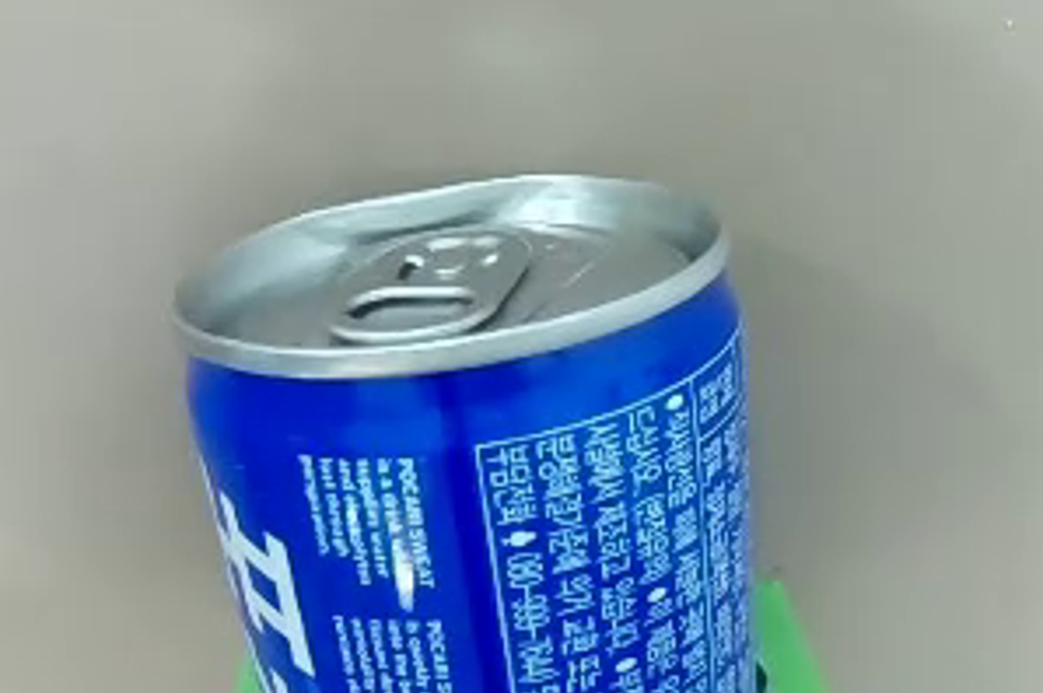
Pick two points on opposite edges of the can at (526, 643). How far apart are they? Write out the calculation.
Real size ≈ 4.4 cm
Edge pixels: (260, 684), (748, 610)
Size in pixels = sqrt((748 - 260)^2 + (684 - 610)^2) = 494 px
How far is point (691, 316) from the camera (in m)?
0.10
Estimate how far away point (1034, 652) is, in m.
0.16
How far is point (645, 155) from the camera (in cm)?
13.6
